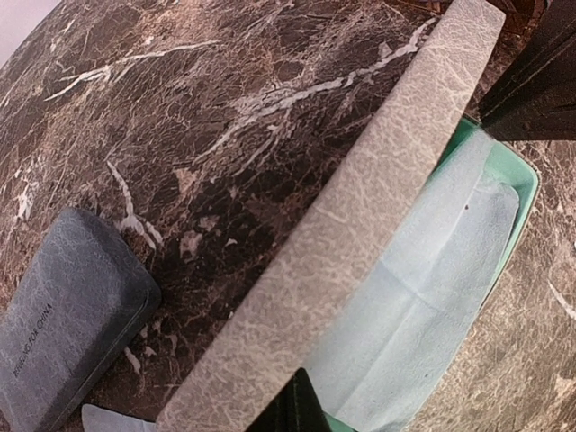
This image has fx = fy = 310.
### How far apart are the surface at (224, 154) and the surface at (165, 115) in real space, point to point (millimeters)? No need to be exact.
It's about 51mm.

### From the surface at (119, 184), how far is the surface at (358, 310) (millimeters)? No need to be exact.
I get 150mm.

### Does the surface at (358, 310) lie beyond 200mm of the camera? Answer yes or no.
No

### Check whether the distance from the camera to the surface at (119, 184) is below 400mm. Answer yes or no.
Yes

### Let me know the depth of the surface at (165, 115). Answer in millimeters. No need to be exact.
The surface at (165, 115) sits about 173mm away.

